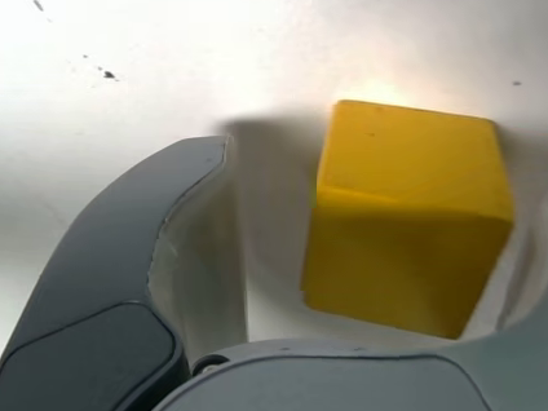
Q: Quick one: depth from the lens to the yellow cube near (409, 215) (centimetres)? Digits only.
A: 10.8
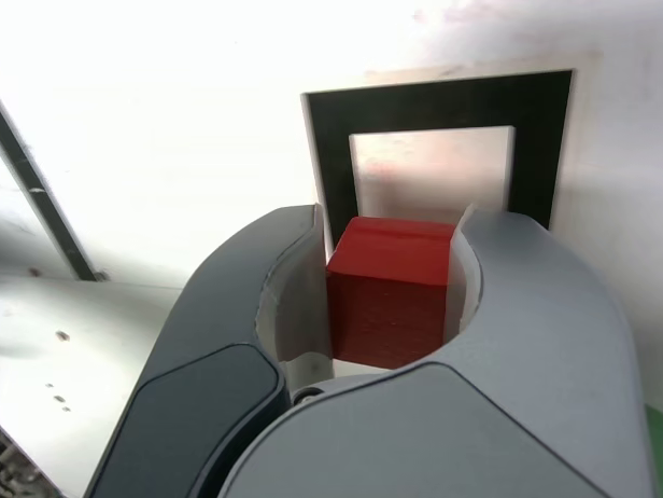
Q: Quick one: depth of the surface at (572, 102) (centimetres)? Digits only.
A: 14.5
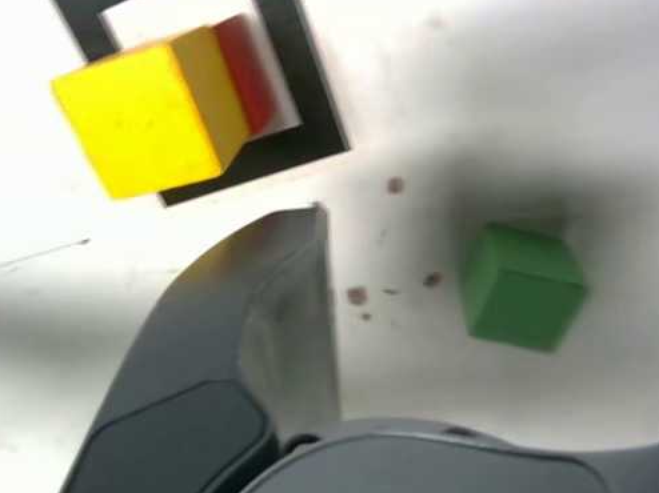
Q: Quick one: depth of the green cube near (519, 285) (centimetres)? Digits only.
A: 21.9
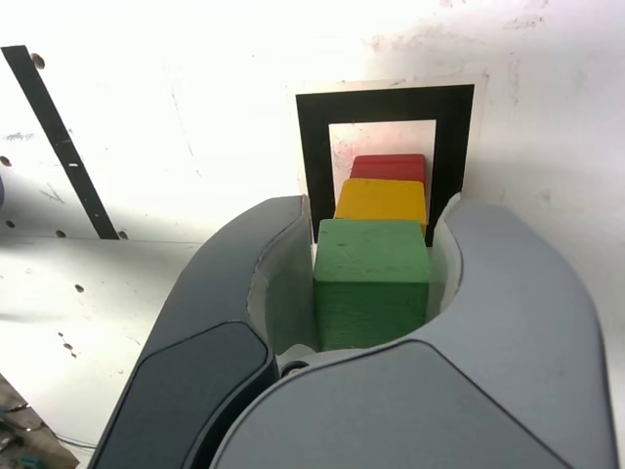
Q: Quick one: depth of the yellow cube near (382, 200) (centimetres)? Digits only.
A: 18.1
